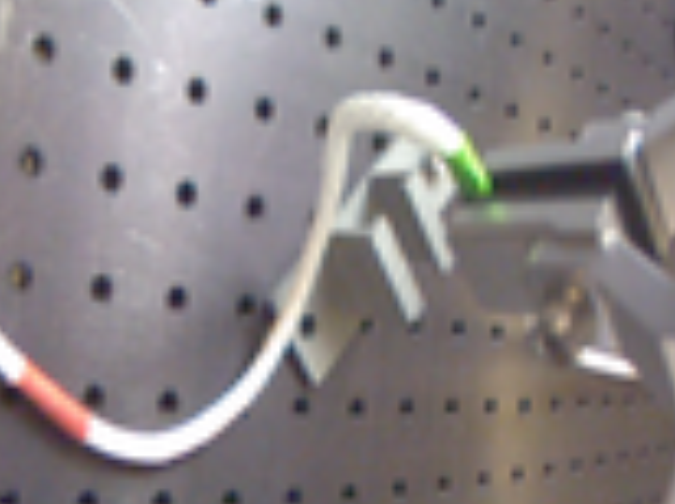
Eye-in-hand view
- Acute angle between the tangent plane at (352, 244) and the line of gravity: 3°
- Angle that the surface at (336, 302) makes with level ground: 2°
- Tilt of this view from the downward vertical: 36°
